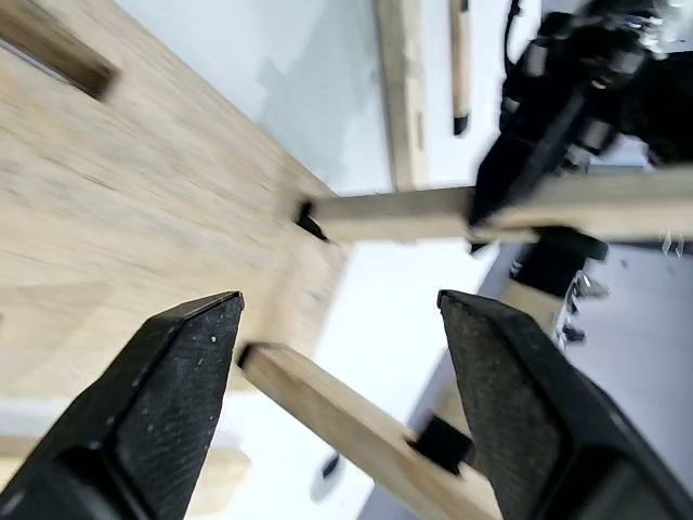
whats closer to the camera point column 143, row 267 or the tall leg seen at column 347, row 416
point column 143, row 267
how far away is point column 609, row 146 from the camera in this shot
16.2 centimeters
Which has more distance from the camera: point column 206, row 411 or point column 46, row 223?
point column 46, row 223
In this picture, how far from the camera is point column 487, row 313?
7.4 centimeters
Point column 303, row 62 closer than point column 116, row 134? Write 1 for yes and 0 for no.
0
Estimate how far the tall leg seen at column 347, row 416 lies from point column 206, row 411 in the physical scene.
10.9 centimeters
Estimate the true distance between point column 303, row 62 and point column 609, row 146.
17.4 centimeters
